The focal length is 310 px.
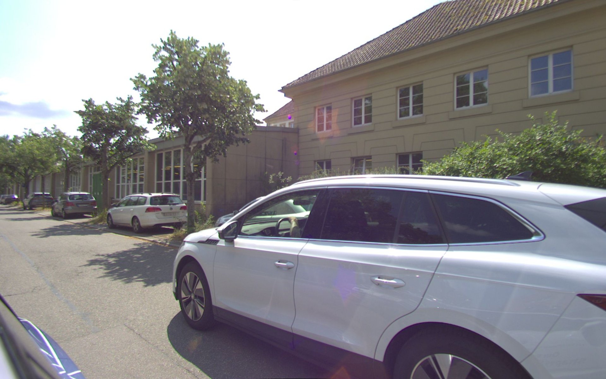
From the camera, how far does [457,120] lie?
13.2 metres

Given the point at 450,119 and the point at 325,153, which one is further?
the point at 325,153

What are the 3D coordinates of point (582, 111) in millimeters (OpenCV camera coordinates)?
(9552, -2516, 10581)

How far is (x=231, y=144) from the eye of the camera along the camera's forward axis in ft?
34.0

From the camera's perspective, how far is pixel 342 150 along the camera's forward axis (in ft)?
56.4

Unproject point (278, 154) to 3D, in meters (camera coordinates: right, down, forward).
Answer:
(-1.13, -1.92, 18.26)

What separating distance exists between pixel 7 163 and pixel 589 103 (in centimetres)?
4411

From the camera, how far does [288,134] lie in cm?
1892

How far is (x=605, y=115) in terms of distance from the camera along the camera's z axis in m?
10.2

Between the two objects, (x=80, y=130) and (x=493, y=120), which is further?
(x=80, y=130)

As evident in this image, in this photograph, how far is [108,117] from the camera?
15.4 meters

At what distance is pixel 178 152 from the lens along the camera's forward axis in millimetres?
22071

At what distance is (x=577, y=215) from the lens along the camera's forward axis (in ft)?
4.93

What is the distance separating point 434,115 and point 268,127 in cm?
855

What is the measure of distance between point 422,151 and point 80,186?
33.9 metres

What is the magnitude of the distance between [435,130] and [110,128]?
612 inches

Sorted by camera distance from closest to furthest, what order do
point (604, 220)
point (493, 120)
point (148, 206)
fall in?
point (604, 220), point (148, 206), point (493, 120)

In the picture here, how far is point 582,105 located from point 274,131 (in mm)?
13164

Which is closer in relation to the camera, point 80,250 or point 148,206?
point 80,250

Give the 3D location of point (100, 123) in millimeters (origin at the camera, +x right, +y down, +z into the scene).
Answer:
(-10093, -3229, 16101)

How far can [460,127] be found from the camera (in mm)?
13138

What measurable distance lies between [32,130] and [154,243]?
3734cm

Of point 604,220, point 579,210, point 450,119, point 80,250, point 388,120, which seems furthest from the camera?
point 388,120
